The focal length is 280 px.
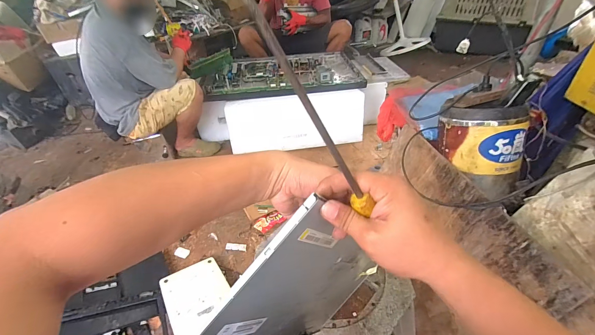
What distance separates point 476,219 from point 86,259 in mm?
860

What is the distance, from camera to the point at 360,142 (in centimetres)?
170.5

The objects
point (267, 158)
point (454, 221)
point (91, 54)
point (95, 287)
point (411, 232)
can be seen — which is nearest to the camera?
point (411, 232)

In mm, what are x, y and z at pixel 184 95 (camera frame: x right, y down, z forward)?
(-548, -349, 1347)

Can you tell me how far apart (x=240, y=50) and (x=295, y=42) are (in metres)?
0.494

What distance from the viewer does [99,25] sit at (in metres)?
1.159

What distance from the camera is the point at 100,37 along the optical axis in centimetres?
118.1

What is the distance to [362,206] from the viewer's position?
247 millimetres

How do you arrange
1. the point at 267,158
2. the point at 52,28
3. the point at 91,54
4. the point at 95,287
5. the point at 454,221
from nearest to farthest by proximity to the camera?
the point at 267,158 → the point at 454,221 → the point at 95,287 → the point at 91,54 → the point at 52,28

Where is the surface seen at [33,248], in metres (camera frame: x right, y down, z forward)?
(-0.161, 0.049, 0.169)

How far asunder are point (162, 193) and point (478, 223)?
811 millimetres

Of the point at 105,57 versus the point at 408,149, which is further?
the point at 105,57

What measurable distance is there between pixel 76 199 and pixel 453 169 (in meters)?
0.916

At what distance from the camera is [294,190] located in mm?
309

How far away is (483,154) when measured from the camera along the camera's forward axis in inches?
32.06

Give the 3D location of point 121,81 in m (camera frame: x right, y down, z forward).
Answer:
(-0.819, -0.400, 1.287)

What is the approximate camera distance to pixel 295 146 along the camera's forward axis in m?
1.714

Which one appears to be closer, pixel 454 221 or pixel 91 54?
pixel 454 221

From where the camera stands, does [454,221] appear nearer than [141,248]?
No

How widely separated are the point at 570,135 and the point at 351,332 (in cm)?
112.3

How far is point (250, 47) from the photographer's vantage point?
208.1 centimetres

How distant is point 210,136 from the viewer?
1775 millimetres

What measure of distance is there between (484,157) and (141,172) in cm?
90.1
